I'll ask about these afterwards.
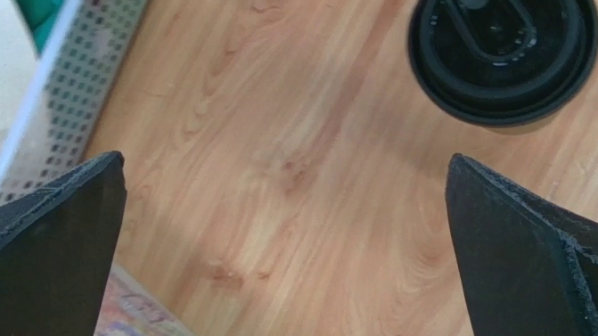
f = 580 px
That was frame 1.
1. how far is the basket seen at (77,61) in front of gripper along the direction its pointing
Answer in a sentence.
Along the tool axis, the basket seen at (77,61) sits beyond the tool tip by 22.2 centimeters.
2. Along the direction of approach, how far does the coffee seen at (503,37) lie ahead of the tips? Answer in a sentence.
Along the gripper's pointing direction, the coffee seen at (503,37) lies ahead of the fingertips by 11.5 centimeters.
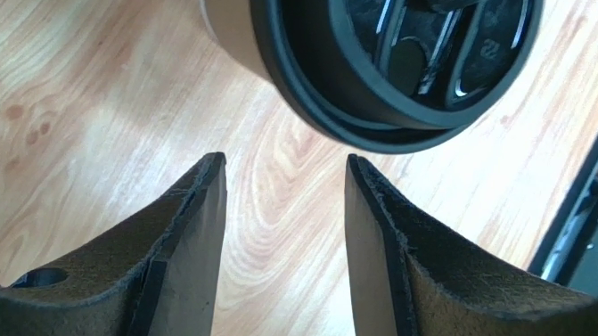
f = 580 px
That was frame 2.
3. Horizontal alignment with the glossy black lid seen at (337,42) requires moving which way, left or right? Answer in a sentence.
To reach the glossy black lid seen at (337,42), the hand has to go right.
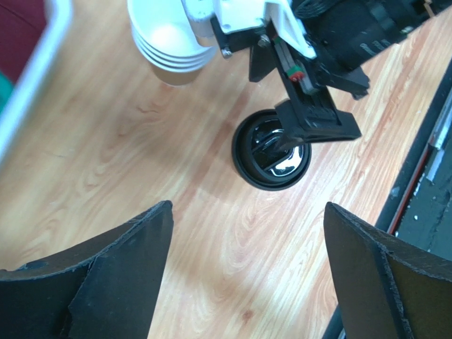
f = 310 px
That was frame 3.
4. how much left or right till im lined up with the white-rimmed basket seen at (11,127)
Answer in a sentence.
The left/right gap between the gripper fingers and the white-rimmed basket seen at (11,127) measures 20.6 centimeters to the left.
